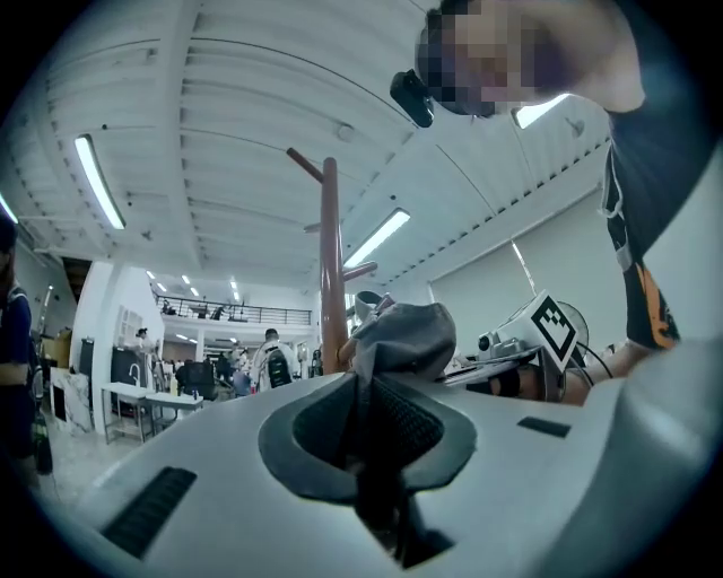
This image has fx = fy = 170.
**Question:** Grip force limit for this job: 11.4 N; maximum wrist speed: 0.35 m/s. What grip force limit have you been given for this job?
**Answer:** 11.4 N

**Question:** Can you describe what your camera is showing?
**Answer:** A fisheye view of a large white-ceilinged indoor space shows a brown pegged stand and a bunched grey cloth ahead of the gripper, a person leaning in at the upper right, and other people in the background.

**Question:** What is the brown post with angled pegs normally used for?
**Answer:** It is normally used for hanging things on its pegs.

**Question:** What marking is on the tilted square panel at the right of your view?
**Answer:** It has a black-and-white, blocky square marker printed on it.

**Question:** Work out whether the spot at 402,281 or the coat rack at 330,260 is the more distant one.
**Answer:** the spot at 402,281

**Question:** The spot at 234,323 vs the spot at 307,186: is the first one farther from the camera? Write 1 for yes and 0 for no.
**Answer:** 1

